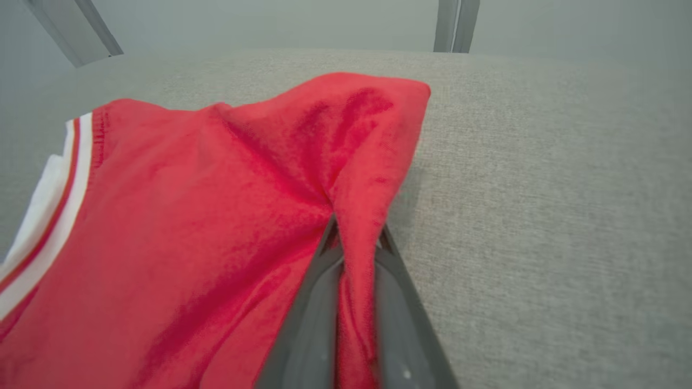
Q: I'd like the distance from the camera to the surface at 598,185. I need it in cm. A rough figure will do. Spell it out.
A: fourteen centimetres
Q: Which one is deeper in the image, the surface at 200,81 or the surface at 571,282?
A: the surface at 200,81
Q: distance camera the surface at 460,311
I need it in cm. A rough figure will do. Spell it out.
A: eleven centimetres
Q: Camera distance of the surface at 574,347, in cm? A rough figure will do. Spell it out.
A: ten centimetres
Q: Say the depth of the surface at 567,339. I need it in cm. A rough figure will do. Spell it out.
A: ten centimetres
Q: Range to the surface at 420,271, in cm? A rough figure will do. Spell it out.
A: twelve centimetres
